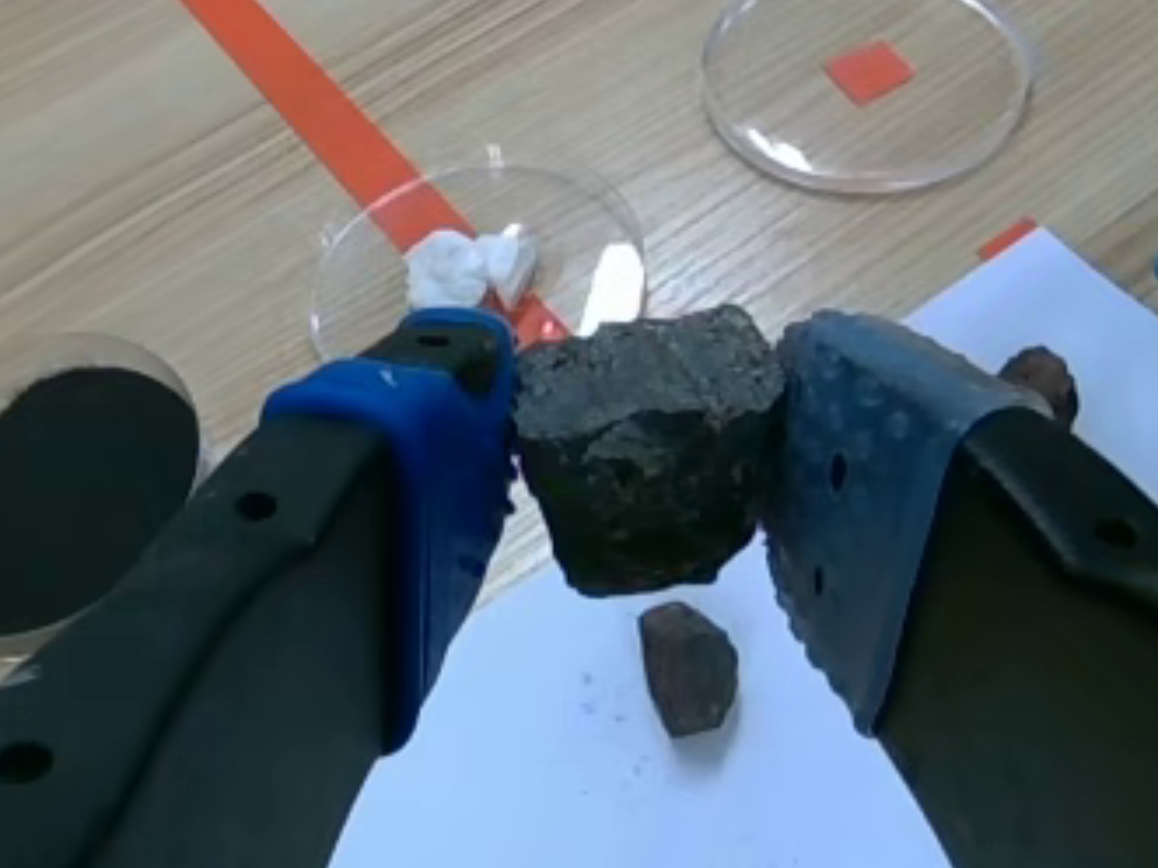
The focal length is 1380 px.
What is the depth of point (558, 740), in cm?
29.7
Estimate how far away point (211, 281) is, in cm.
38.8
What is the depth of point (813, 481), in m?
0.13
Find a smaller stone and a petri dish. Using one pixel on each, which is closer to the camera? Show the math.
Smaller stone: at (690, 652), depth ≈ 28.4 cm
Petri dish: at (869, 75), depth ≈ 39.9 cm
Compare the depths: 28.4 < 39.9
Closer to the camera: smaller stone
